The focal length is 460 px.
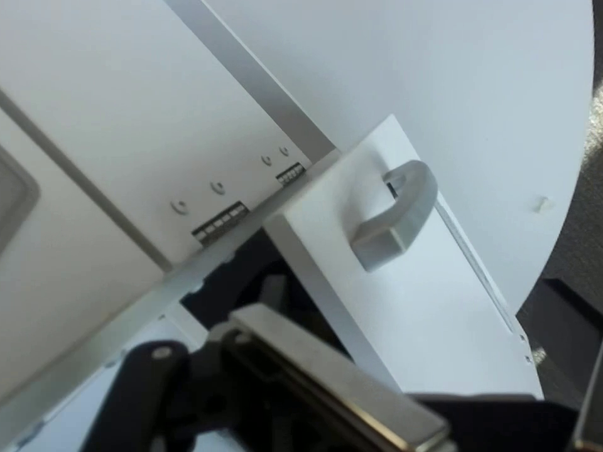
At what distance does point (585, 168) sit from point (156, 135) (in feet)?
3.795

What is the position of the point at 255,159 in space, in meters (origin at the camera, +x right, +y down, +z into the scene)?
(-0.026, -0.038, 0.260)

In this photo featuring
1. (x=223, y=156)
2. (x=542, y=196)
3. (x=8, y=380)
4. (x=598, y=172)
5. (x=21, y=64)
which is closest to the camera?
(x=8, y=380)

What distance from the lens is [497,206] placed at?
45.0cm

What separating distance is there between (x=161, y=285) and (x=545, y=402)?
0.115 metres

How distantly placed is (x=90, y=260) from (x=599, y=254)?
4.233ft

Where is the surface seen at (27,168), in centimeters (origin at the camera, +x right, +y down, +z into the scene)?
(-8.3, -1.7, 14.4)

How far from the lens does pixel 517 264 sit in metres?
0.469

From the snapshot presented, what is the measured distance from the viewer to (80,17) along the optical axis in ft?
0.740

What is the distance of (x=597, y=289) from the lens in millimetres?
1163

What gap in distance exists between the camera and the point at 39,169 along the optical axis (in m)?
0.147

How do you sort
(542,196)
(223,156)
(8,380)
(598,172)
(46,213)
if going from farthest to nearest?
1. (598,172)
2. (542,196)
3. (223,156)
4. (46,213)
5. (8,380)

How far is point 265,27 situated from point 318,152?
0.130 m

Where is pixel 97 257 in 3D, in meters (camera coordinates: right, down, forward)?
(-0.062, 0.010, 0.143)

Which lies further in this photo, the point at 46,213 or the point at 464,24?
the point at 464,24

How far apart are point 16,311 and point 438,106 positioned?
1.270 feet

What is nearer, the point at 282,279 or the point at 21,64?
the point at 282,279

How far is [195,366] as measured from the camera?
10.5 centimetres

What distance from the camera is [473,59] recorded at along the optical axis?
0.406 meters

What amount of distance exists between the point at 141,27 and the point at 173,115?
0.074 meters

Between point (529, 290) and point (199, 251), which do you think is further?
point (529, 290)

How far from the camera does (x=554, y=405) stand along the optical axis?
0.090m

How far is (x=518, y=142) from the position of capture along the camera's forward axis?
42.7cm
